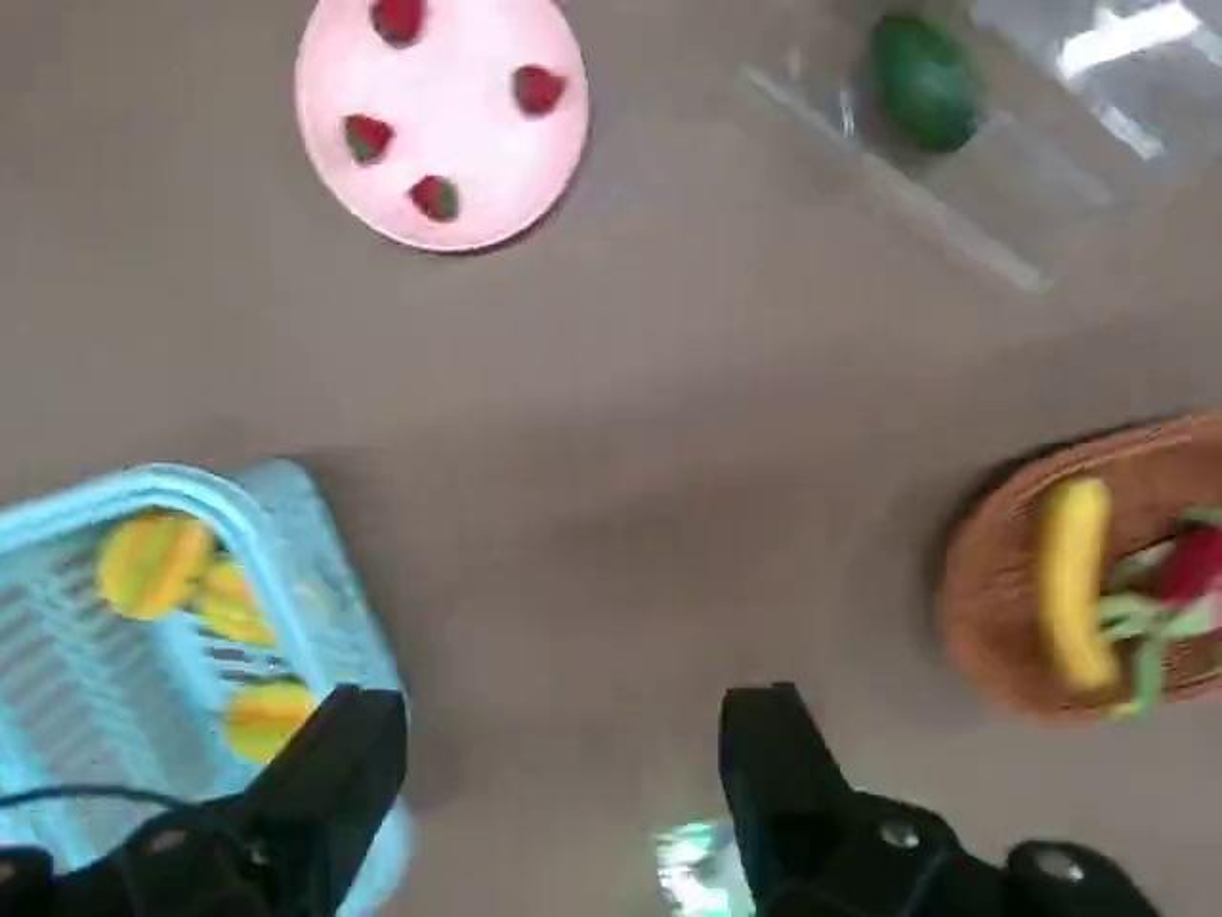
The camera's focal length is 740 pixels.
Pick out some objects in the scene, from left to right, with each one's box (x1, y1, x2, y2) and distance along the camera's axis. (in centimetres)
light blue plastic basket: [0, 460, 411, 917]; 53.2 cm
pink plate: [296, 0, 588, 252]; 52.4 cm
red strawberry: [344, 115, 395, 164]; 51.3 cm
red strawberry: [409, 176, 460, 222]; 53.1 cm
red strawberry: [512, 65, 567, 117]; 51.0 cm
clear plastic container: [745, 0, 1115, 290]; 56.6 cm
green avocado: [871, 13, 981, 153]; 46.6 cm
brown wicker basket: [938, 413, 1222, 718]; 63.5 cm
clear plastic container: [974, 0, 1222, 180]; 54.7 cm
yellow banana: [1037, 478, 1119, 692]; 56.9 cm

